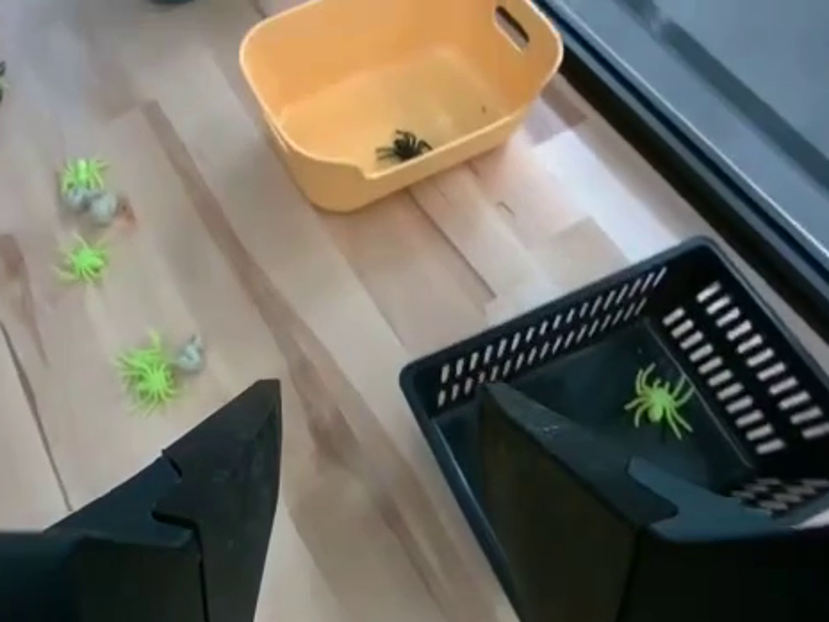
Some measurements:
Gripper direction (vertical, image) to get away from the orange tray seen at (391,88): down.
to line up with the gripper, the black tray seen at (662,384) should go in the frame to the left.
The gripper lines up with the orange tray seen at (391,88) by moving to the right.
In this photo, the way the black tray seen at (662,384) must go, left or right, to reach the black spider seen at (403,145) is left.
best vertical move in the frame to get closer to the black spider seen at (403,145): up
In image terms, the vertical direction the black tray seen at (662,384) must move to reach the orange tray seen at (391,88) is up.
